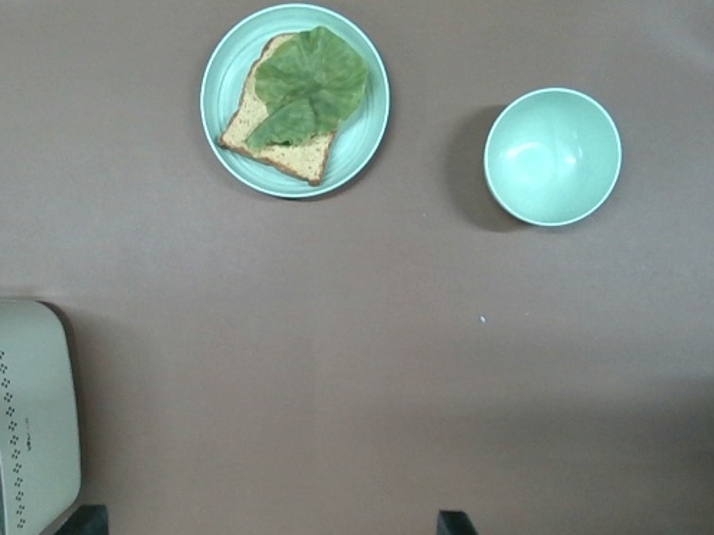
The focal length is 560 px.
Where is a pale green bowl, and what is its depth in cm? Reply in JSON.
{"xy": [552, 157], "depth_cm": 59.1}
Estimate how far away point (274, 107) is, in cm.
58.4
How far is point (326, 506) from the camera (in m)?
0.647
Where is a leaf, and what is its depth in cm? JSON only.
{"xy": [311, 85], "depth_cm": 57.9}
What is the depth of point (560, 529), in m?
0.639
